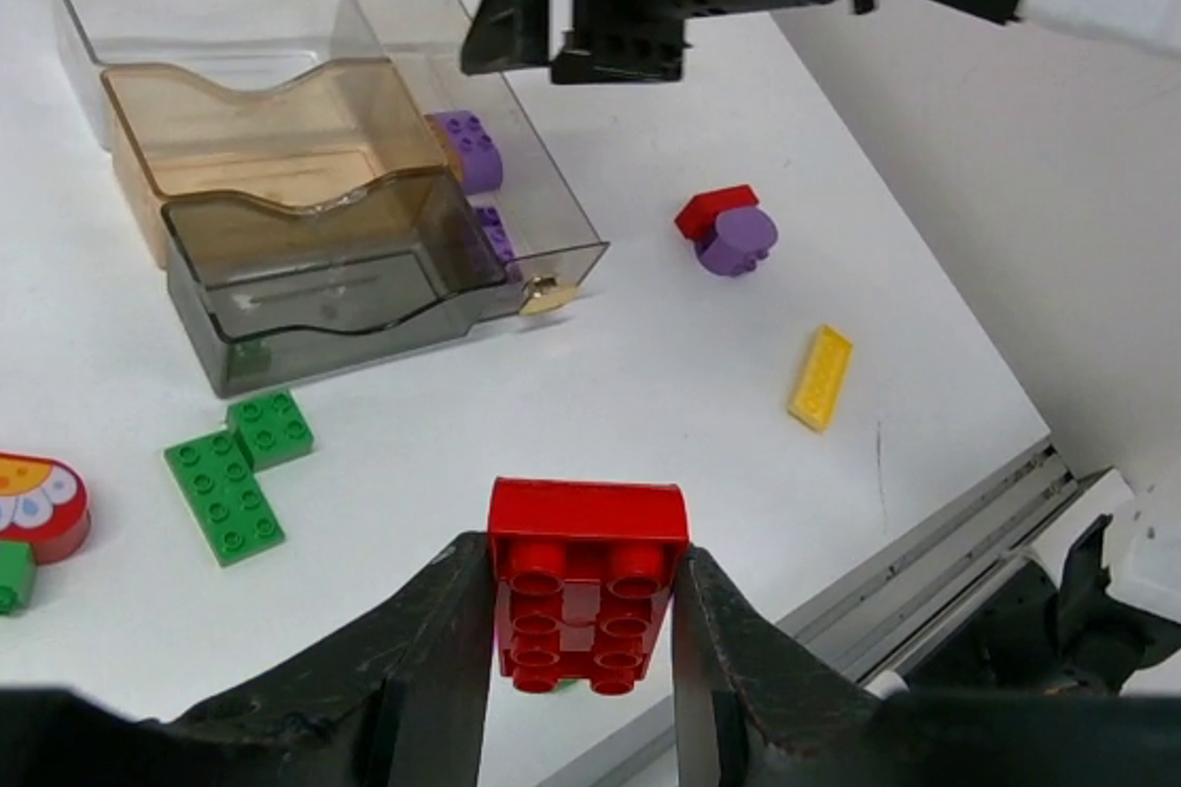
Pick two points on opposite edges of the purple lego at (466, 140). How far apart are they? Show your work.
Actual size ≈ 5.9 cm
Opposite edges: (452, 111), (490, 189)
Size in pixels = √((490 - 452)² + (189 - 111)²) = 87 px
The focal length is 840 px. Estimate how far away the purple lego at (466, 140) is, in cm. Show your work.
Distance from the camera = focal length × actual size / size in pixels = 840 × 5.9 / 87 = 57.0 cm
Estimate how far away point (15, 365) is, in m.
0.390
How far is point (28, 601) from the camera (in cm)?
35.1
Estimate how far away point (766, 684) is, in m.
0.082
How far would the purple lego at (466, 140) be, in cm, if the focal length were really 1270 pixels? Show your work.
Distance from the camera = focal length × actual size / size in pixels = 1270 × 5.9 / 87 = 86.1 cm
